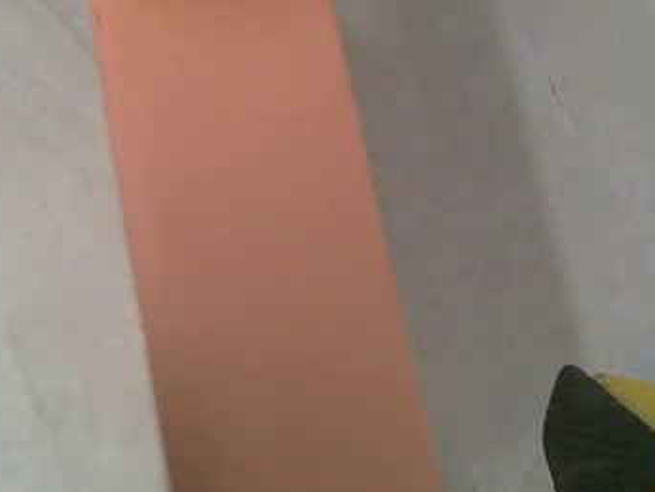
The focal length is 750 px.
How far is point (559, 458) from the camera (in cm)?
9.1
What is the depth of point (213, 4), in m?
0.130
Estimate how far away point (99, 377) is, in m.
0.217
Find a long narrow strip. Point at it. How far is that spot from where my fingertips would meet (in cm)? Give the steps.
Where the fingertips would meet: at (248, 420), depth ~ 9.3 cm
Long narrow strip: at (293, 420), depth ~ 12.1 cm
Ahead = object depth - fingertip depth = 12.1 - 9.3 = 2.8 cm
Right of the fingertips ~ 0.8 cm
Down from the fingertips ~ 1.1 cm
Straight-line distance = sqrt(ahead**2 + right**2 + down**2) = sqrt(2.8**2 + 0.8**2 + 1.1**2) = 3.1 cm
